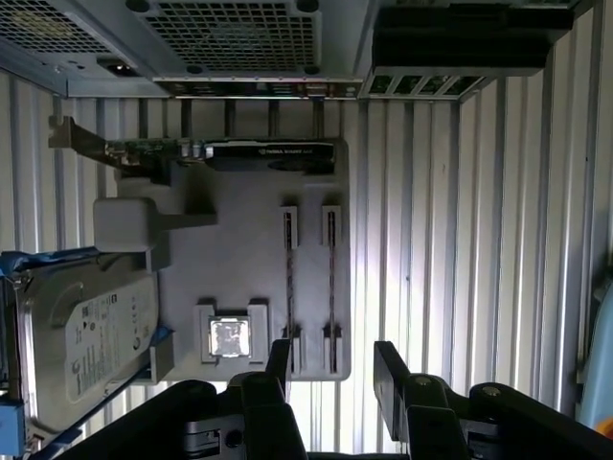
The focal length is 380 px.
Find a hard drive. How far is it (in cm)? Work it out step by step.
Location: (83, 321)
Edge pixels: (77, 260), (89, 412)
Span in the image = √((89 − 77)² + (412 − 260)²) = 152 px
Actual span ≈ 9.8 cm
Depth = focal length × actual span ÷ span in the image = 380 × 9.8 ÷ 152 = 24.5 cm
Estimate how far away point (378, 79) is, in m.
0.274
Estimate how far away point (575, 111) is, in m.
0.326
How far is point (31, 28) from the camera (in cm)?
23.4
